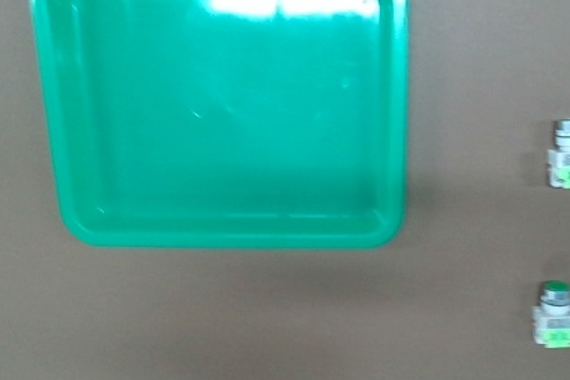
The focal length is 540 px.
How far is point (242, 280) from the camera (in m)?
0.562
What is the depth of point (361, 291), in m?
0.562
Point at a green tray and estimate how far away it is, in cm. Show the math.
Pixel: (225, 89)
Edge pixels: (44, 102), (404, 100)
Span in the image = sqrt((404 - 44)**2 + (102 - 100)**2) = 360 px
Actual span ~ 32.9 cm
Distance from the camera = focal length * actual span / span in the image = 540 * 32.9 / 360 = 49.4 cm
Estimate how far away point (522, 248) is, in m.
0.545
